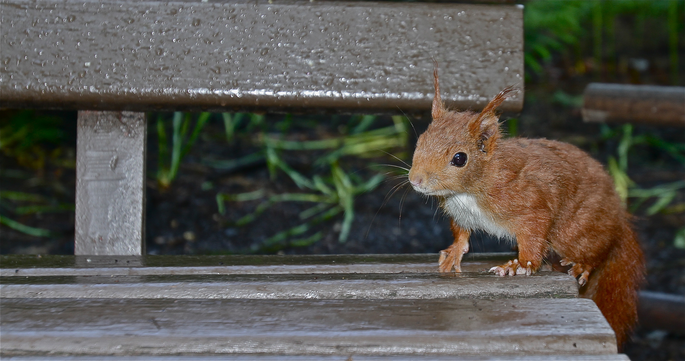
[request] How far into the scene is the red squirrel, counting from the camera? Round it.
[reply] Its depth is about 59 cm.
